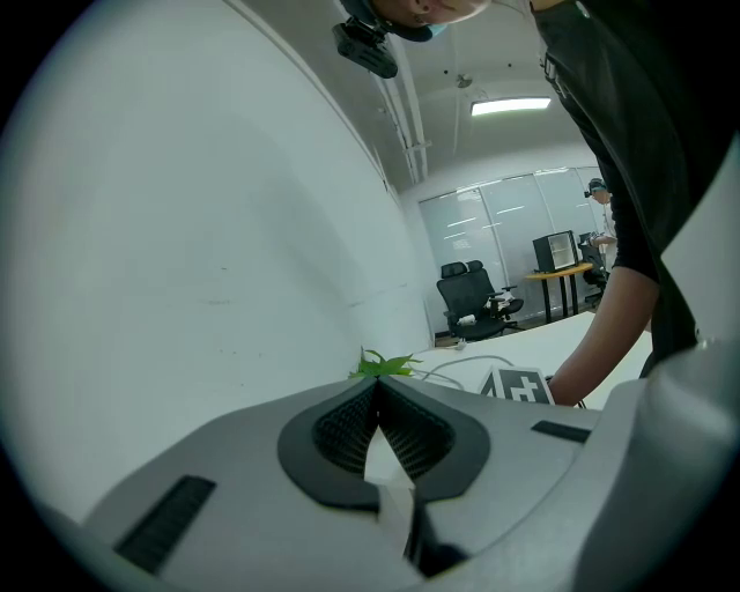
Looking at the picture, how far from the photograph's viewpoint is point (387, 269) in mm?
910

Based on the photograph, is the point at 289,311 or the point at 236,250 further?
the point at 289,311

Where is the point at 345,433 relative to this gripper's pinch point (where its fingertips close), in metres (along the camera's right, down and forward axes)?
(-0.021, 0.015, -0.038)

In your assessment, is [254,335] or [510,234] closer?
[254,335]

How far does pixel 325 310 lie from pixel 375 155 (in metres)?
1.917

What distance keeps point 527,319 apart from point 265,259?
356.0cm

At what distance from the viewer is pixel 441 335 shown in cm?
280.4

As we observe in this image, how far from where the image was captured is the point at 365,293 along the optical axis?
0.578m

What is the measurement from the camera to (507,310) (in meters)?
1.916

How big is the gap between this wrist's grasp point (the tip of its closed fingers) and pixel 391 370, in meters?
0.288

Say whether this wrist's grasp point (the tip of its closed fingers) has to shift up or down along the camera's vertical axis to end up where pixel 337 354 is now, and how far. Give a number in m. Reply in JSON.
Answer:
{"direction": "down", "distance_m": 0.077}

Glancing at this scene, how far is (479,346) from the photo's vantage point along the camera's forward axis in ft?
2.136

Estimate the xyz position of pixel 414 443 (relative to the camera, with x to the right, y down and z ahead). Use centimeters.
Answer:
(2.2, 7.6, 7.1)

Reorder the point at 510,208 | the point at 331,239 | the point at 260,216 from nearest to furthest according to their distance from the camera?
the point at 260,216, the point at 331,239, the point at 510,208

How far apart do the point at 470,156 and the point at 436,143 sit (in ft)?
2.026

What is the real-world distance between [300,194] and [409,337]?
93.0 cm

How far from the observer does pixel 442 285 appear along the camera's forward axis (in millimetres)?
2109

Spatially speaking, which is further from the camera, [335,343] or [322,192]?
[322,192]

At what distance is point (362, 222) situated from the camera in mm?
717

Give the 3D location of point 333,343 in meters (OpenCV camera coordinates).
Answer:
(-0.080, 0.106, 0.358)

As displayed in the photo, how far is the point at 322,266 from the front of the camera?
38.4cm

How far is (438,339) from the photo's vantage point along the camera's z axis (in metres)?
2.776

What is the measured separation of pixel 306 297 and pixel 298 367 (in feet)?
0.415

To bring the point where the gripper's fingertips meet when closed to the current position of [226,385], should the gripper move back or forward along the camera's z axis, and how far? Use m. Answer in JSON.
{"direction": "forward", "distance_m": 0.039}

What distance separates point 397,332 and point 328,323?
508 millimetres

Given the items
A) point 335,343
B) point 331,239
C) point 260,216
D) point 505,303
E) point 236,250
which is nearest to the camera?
point 236,250

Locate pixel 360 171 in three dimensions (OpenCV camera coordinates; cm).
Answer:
(-6.5, -72.5, 90.6)
